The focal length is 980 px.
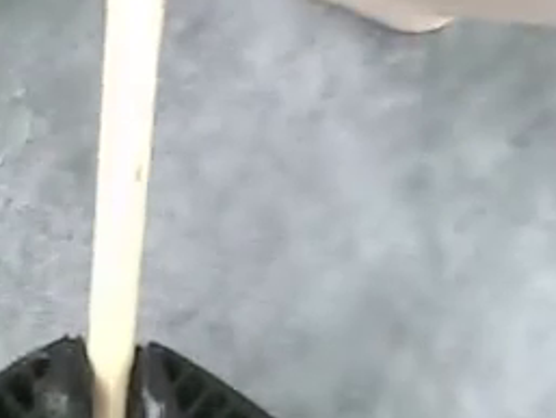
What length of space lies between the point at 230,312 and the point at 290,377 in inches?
1.07

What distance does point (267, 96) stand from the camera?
0.846 ft

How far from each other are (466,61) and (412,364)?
87mm

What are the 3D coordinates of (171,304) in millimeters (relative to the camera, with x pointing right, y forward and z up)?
(-28, 256, -25)

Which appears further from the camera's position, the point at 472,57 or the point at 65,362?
the point at 472,57

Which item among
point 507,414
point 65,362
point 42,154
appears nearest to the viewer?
point 65,362

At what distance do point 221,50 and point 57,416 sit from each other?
15.0cm

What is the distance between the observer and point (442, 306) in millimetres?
290

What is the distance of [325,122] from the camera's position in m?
0.266

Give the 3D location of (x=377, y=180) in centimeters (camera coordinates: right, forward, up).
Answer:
(2.7, 27.6, 0.8)

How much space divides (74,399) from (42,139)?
0.127 metres

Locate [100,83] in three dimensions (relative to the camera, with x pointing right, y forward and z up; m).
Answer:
(-0.044, 0.240, 0.031)

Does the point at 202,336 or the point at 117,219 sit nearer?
the point at 117,219

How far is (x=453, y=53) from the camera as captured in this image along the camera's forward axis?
28.0 centimetres

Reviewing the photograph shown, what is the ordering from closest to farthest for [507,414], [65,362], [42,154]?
[65,362], [42,154], [507,414]

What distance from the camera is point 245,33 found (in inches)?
9.95

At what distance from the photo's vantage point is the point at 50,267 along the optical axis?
24.2 centimetres

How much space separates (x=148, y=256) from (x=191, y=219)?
0.015 meters

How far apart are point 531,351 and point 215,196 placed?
11.2 cm

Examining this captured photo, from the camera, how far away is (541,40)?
0.954ft

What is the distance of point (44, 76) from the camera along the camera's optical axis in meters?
0.236

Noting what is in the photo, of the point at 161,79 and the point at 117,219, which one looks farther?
the point at 161,79

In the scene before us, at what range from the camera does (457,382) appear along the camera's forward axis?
29.6 centimetres
